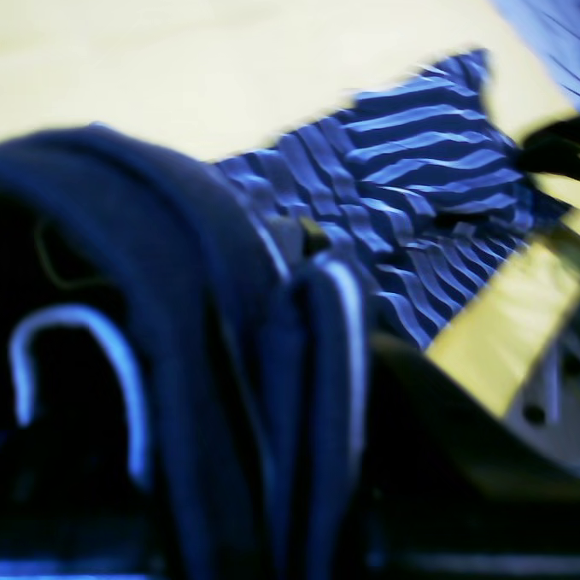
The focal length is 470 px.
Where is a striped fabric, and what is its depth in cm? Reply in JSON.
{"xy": [395, 171], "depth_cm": 36.5}
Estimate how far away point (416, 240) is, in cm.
34.6
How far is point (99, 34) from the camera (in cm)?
28.9
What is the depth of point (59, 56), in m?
0.269
